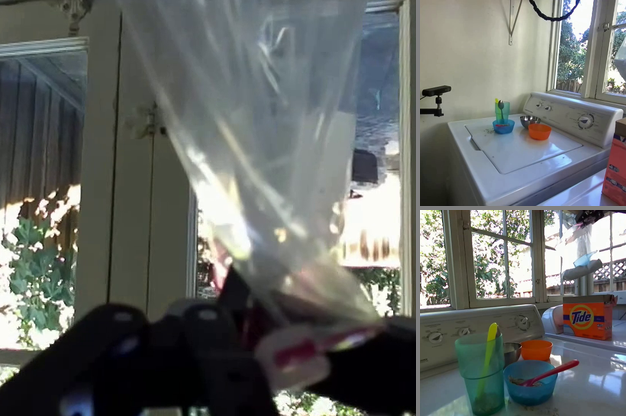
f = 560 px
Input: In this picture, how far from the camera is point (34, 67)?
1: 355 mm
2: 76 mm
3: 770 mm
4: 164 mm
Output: 3: 770 mm
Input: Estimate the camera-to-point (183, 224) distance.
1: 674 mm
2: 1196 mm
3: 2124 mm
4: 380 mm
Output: 1: 674 mm
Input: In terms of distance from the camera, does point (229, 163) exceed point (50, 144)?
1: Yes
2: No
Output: 2: No
